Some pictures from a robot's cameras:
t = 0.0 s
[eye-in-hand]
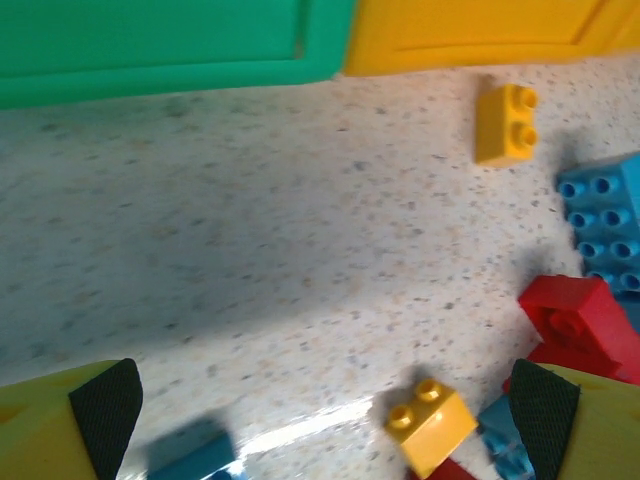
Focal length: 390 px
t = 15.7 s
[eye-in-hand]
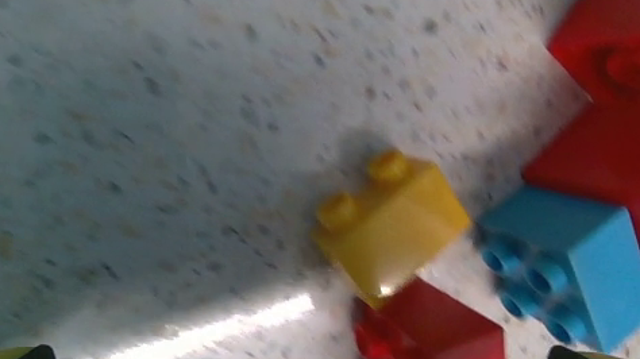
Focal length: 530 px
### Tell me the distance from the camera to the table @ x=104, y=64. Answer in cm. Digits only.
10.7

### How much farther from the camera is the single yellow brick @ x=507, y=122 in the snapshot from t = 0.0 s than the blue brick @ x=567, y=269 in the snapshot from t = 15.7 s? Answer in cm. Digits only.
4.5

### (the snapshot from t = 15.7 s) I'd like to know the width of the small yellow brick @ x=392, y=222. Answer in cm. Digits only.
3.2

